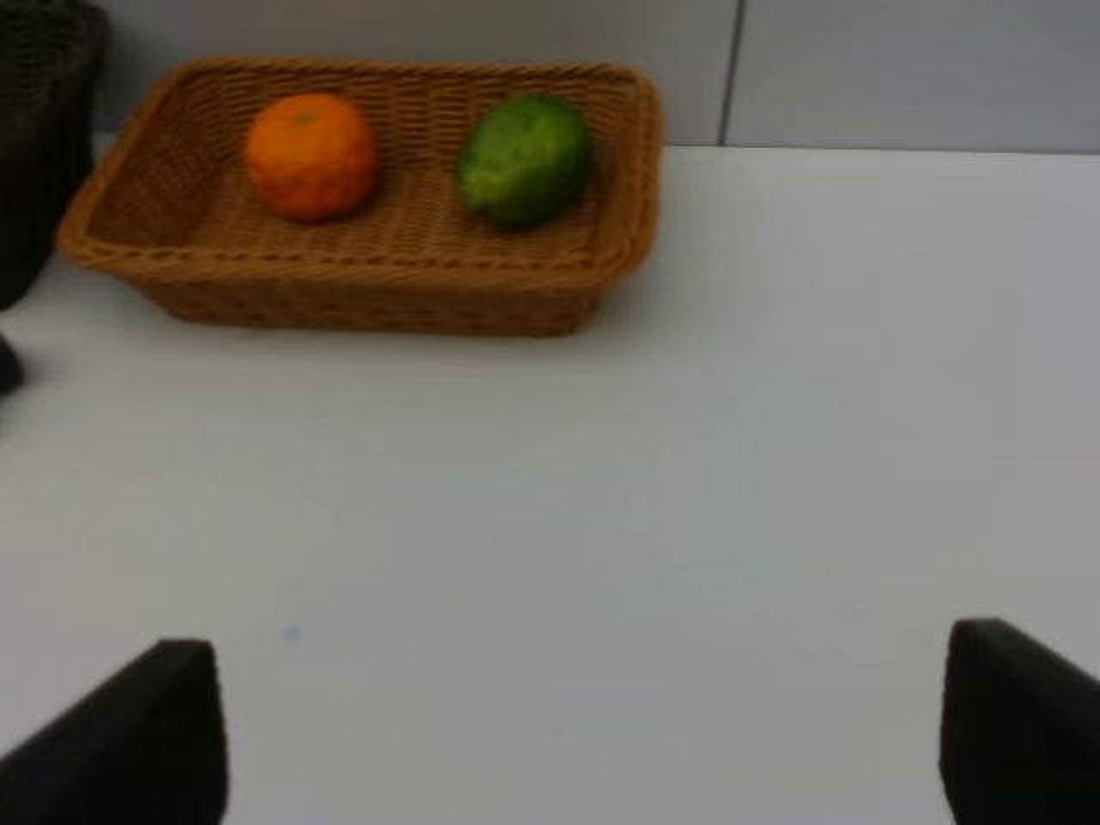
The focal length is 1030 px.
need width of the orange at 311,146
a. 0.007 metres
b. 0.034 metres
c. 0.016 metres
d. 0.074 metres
d.
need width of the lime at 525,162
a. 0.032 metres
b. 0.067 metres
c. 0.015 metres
b.
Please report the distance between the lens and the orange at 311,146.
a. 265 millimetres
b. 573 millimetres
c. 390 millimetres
b.
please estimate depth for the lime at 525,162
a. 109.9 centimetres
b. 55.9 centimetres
b.
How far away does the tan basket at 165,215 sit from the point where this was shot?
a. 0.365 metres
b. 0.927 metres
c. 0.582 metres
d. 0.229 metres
c.
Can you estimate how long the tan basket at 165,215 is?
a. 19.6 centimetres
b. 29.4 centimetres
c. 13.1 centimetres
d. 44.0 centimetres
b.
